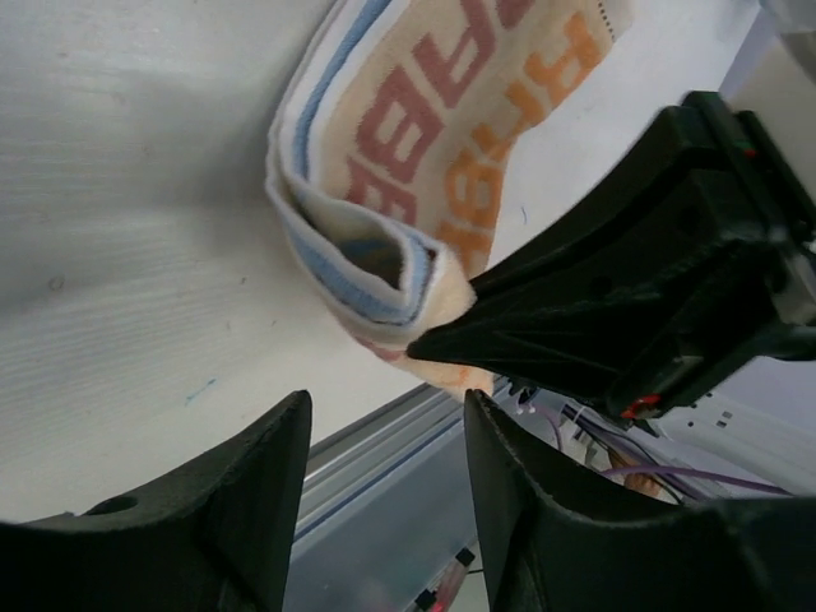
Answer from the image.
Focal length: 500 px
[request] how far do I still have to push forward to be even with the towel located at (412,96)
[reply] 11.5 cm
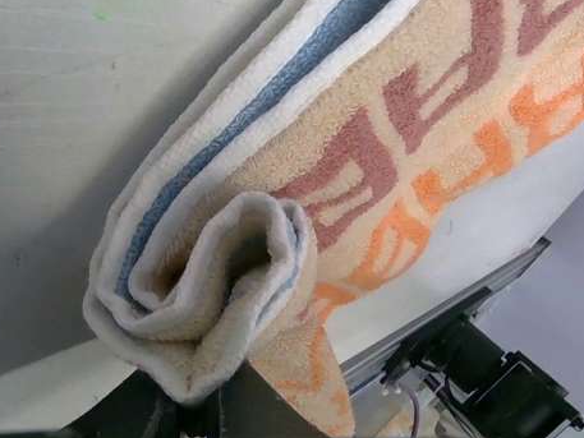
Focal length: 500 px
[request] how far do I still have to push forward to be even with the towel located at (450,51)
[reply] 3.3 cm
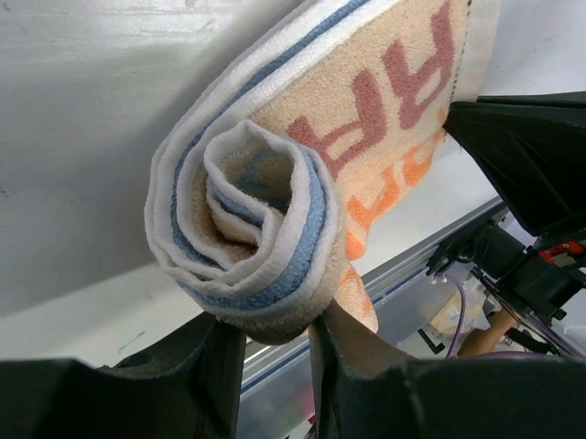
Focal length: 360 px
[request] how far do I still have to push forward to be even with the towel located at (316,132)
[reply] 2.4 cm
